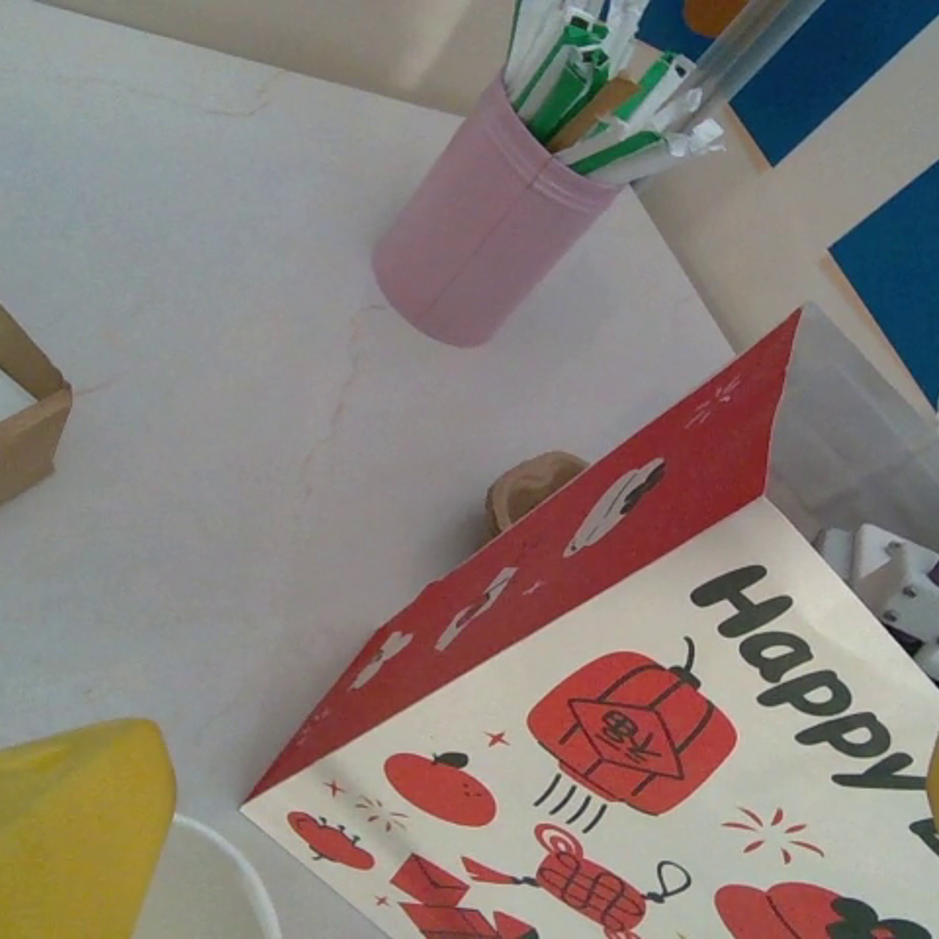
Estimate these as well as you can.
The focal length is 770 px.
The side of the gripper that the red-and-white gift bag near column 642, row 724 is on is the right.
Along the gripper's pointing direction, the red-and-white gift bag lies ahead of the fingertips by eight centimetres.
